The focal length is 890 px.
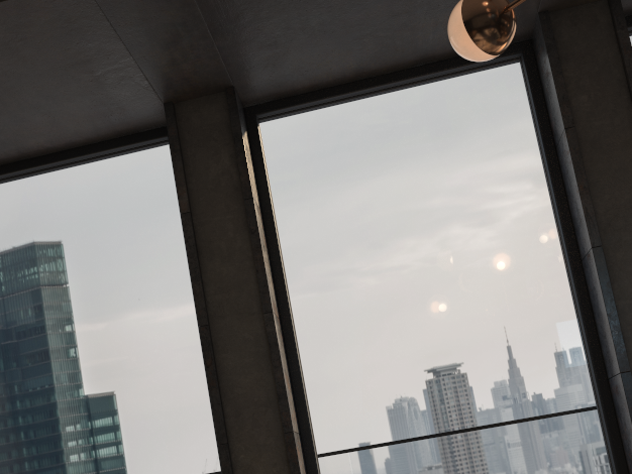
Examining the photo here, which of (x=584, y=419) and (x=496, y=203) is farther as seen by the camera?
(x=496, y=203)

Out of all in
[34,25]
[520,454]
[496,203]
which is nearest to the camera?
[34,25]

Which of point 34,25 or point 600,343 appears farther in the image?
point 600,343

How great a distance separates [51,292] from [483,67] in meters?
2.61

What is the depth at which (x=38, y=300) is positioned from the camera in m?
4.86

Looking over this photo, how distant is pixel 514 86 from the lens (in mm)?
4888

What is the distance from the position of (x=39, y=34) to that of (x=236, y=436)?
2032 millimetres

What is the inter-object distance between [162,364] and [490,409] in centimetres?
172

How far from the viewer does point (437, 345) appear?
457 centimetres

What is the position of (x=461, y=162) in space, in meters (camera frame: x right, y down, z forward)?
(0.75, -0.37, 4.81)

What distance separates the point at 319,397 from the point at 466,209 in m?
1.23

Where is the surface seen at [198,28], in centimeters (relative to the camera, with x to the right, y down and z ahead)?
(-53, -92, 416)

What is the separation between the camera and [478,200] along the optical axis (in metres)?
4.74

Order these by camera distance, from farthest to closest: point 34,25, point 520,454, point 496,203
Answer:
point 496,203 → point 520,454 → point 34,25

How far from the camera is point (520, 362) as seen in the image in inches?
177

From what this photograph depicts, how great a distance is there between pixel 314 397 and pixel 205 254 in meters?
0.93

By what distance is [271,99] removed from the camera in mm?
4971

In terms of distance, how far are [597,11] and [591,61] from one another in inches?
9.9

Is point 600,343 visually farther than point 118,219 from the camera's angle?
No

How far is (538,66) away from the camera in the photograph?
483 centimetres

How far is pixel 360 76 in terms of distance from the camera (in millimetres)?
4924

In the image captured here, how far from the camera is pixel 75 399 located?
469 cm

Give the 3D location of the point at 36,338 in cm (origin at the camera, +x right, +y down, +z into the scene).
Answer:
(-154, 55, 481)
